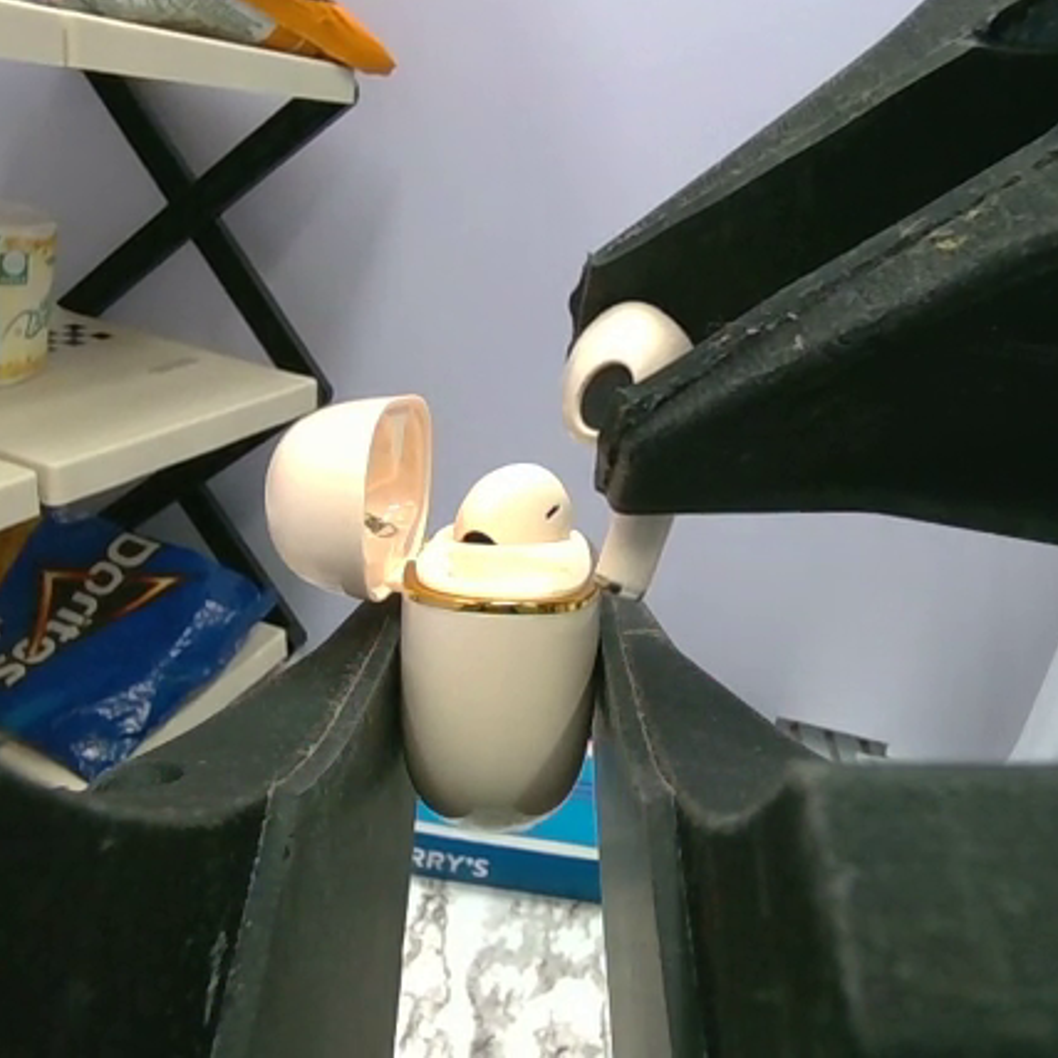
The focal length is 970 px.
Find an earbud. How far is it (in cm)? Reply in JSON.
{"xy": [519, 506], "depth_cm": 12.7}
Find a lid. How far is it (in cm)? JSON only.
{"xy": [353, 464], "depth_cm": 12.1}
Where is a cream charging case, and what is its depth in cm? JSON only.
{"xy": [496, 667], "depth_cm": 11.0}
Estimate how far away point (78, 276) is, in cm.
72.5
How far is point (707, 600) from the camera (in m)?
0.774
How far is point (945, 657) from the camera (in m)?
0.770
